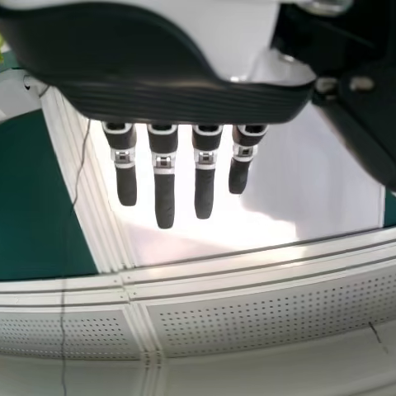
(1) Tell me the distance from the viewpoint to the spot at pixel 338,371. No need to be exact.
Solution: Around 78 cm
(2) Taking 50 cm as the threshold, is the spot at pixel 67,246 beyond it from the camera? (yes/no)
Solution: Yes
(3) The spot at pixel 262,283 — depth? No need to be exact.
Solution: Around 82 cm
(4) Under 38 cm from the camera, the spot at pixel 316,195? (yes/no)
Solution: No
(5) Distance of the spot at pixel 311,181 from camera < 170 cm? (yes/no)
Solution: Yes
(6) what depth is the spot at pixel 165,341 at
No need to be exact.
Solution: Around 92 cm
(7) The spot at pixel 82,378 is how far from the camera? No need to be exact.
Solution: Around 91 cm
